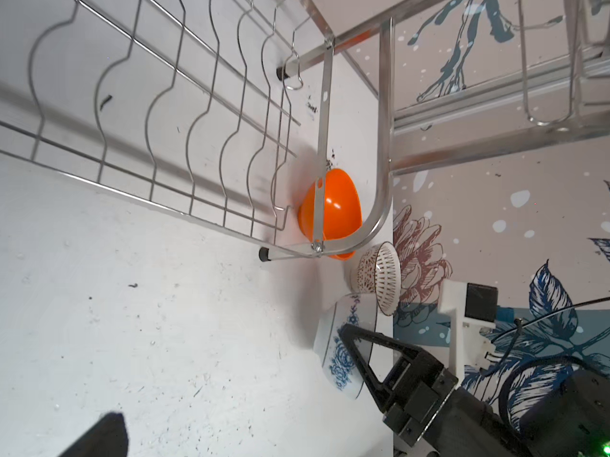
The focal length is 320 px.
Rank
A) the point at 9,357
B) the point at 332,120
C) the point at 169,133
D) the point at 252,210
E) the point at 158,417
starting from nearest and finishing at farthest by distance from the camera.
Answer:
1. the point at 9,357
2. the point at 158,417
3. the point at 169,133
4. the point at 252,210
5. the point at 332,120

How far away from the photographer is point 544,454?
24.0 cm

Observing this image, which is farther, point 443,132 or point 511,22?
point 443,132

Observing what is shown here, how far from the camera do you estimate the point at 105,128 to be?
0.785ft

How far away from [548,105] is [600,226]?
0.244 metres

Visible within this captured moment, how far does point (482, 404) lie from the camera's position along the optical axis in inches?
11.42

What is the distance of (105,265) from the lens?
231 mm

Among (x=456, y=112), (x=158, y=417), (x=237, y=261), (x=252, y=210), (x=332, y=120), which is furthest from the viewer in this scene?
(x=456, y=112)

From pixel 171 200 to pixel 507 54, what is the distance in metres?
0.697

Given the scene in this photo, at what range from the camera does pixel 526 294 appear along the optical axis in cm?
63.9

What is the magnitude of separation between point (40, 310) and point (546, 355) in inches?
29.47

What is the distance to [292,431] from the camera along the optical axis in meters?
0.394

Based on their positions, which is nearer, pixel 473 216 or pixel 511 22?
pixel 511 22

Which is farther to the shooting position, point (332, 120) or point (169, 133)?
point (332, 120)

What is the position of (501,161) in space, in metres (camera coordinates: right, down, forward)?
(0.408, -0.130, 0.712)

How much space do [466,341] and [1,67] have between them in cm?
39.8

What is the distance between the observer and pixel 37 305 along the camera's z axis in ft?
0.638

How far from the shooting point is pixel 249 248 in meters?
0.359

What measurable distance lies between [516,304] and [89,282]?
71.1cm

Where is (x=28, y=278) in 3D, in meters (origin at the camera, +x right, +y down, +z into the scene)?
(-0.177, 0.030, 0.192)

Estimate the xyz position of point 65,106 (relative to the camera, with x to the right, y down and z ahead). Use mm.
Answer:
(-169, -80, 218)

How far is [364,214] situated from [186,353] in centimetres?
42.6

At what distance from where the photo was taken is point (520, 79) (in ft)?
2.290
